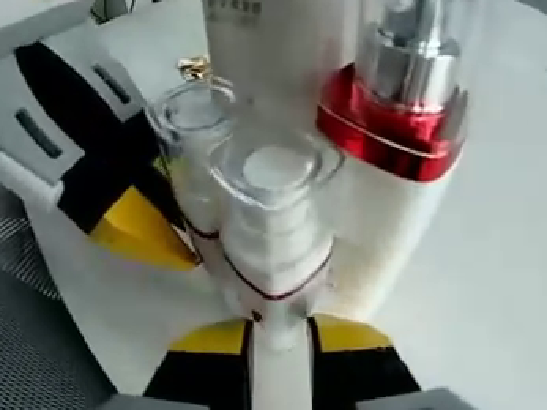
Input: Camera-to-point at [60, 268] range?
Output: The depth is 189 mm.
Input: camera to the point at [13, 149] distance pls
Output: It's roughly 94 mm from the lens.
Input: The point at [78, 3] — depth?
Output: 108 mm or so.
